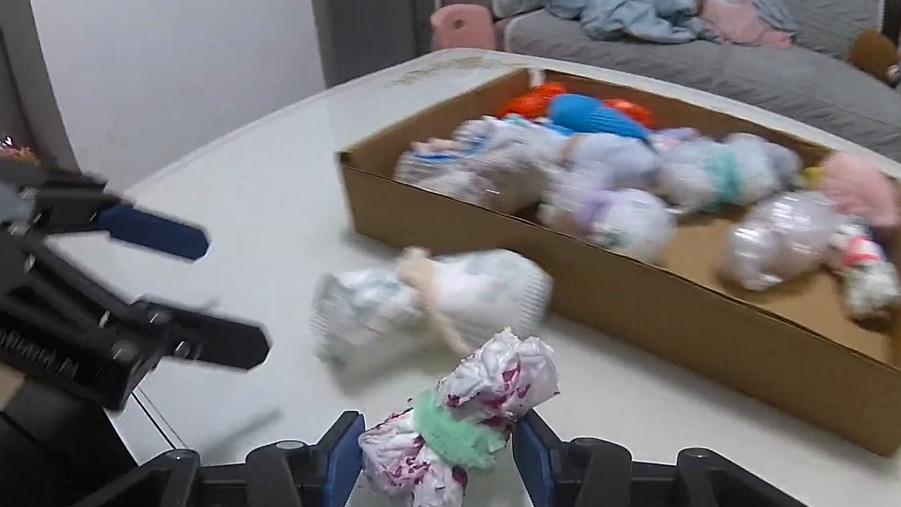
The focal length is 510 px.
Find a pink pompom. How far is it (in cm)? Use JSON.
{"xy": [853, 182], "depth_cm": 22.9}
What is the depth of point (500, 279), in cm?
21.2
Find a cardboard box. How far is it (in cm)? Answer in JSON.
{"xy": [785, 347], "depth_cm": 15.9}
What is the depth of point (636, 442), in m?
0.178
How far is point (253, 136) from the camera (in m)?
0.475
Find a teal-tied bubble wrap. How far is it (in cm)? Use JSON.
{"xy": [469, 445], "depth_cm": 12.5}
